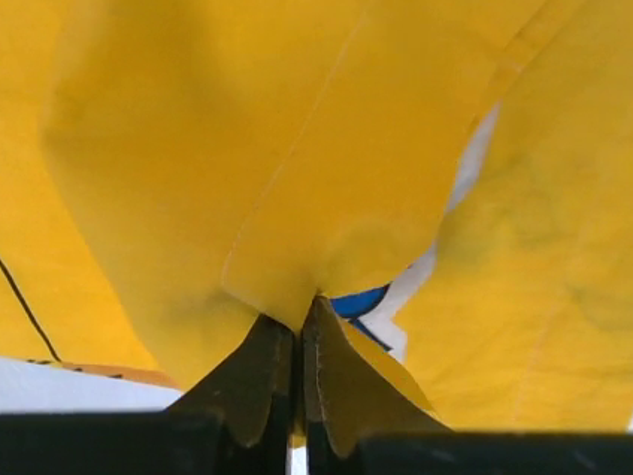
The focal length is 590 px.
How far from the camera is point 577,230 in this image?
0.20m

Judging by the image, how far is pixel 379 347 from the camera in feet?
0.72

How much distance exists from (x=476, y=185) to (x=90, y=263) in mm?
139

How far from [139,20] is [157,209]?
0.182ft

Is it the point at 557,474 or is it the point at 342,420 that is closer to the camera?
the point at 557,474

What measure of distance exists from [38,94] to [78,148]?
0.081ft

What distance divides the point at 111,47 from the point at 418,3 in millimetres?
89

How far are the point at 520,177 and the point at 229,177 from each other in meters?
0.09

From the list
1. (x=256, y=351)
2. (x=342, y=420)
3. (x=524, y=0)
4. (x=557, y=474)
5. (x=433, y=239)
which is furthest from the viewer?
(x=433, y=239)

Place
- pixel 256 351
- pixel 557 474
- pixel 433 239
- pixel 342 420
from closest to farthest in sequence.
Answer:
1. pixel 557 474
2. pixel 342 420
3. pixel 256 351
4. pixel 433 239

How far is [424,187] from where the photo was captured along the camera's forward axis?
0.18 m

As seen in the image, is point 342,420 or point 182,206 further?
point 182,206

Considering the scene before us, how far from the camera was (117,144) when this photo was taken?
0.577ft

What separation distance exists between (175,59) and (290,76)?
3.4 centimetres

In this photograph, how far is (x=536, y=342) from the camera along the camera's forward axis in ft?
0.72

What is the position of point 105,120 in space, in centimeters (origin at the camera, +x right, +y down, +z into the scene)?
(-6.4, -3.6, 17.4)

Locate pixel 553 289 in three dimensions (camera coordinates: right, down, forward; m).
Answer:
(0.084, 0.018, 0.209)

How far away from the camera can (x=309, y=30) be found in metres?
0.17

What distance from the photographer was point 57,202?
199mm

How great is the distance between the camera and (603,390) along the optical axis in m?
0.23

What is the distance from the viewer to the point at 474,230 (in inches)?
7.85

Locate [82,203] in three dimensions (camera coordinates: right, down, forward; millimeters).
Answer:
(-74, -11, 181)

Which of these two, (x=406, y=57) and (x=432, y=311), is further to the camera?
(x=432, y=311)
